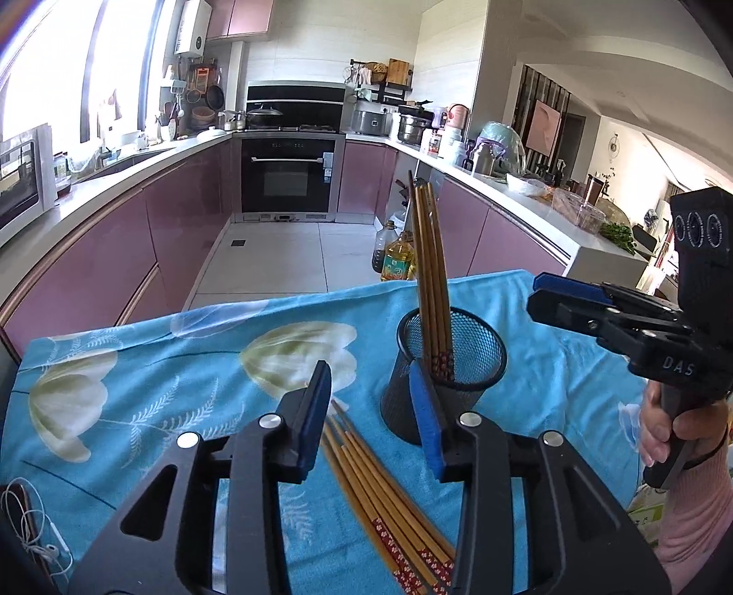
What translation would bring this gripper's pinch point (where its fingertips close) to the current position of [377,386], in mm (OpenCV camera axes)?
(8, 59, 148)

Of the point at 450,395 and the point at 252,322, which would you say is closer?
the point at 450,395

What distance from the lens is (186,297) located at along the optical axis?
1.247 meters

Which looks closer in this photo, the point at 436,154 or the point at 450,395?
the point at 450,395

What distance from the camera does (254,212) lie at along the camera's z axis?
222.1cm

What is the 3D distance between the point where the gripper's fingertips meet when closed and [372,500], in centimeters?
13.4

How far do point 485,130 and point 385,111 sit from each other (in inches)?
53.51

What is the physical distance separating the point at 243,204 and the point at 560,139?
4170mm

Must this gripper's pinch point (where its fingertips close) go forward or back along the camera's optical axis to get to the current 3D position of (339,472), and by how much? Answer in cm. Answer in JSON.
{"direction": "forward", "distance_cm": 6.7}

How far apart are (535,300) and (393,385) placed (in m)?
0.139

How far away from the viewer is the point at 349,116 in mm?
2296

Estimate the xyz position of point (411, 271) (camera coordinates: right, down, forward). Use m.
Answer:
(0.258, -0.150, 1.716)

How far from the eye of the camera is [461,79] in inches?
56.71

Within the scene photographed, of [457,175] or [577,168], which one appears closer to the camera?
[457,175]

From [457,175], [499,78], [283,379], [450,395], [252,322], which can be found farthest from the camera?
[499,78]

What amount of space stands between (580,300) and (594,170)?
5116 mm

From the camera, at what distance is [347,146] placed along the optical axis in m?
2.042

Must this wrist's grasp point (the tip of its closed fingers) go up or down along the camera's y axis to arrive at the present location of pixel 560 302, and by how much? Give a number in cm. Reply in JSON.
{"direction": "up", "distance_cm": 3.1}

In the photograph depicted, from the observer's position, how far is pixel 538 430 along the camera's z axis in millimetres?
242

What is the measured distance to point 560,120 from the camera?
2.646m

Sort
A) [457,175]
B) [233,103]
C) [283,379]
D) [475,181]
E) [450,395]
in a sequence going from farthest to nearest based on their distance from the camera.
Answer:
1. [233,103]
2. [457,175]
3. [475,181]
4. [283,379]
5. [450,395]

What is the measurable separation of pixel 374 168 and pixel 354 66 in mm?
1138

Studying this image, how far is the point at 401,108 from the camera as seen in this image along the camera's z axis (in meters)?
1.777

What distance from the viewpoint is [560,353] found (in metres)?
0.348

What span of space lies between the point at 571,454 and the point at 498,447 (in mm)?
23

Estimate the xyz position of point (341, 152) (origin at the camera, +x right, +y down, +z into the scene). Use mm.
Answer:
(-221, -1152, 2062)

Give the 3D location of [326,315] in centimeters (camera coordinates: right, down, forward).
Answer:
(-5.3, 2.5, 34.8)
